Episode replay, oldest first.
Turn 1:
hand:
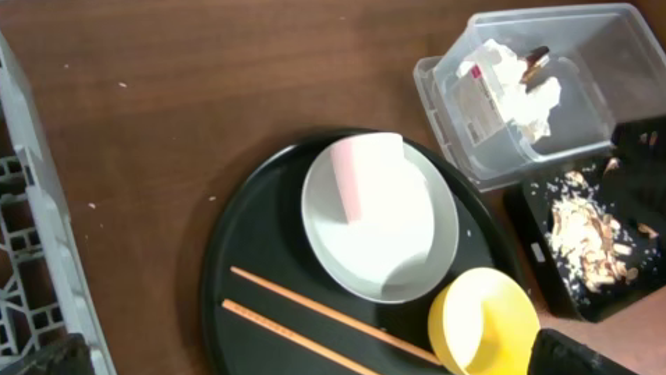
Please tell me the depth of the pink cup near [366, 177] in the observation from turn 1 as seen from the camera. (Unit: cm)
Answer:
51.3 centimetres
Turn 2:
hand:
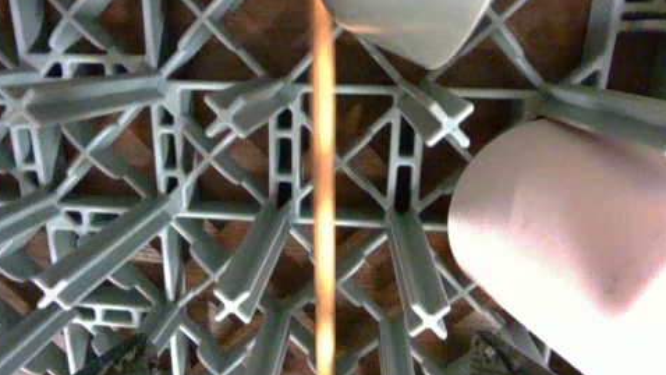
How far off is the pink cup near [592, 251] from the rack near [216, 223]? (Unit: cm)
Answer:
15.0 centimetres
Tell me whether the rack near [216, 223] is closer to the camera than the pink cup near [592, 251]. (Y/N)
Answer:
N
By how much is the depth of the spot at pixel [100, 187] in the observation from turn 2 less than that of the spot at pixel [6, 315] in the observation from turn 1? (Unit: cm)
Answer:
13.6 centimetres
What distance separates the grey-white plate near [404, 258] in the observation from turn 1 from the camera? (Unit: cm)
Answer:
50.2 centimetres
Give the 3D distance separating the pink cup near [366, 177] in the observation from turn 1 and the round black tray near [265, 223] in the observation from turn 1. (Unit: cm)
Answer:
12.9 centimetres
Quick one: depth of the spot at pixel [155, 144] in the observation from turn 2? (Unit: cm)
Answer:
18.9 centimetres
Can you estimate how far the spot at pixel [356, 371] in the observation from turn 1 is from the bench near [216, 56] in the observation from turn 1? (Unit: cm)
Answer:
36.9 centimetres
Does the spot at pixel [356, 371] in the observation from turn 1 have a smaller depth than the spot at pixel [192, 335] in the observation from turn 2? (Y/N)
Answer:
N
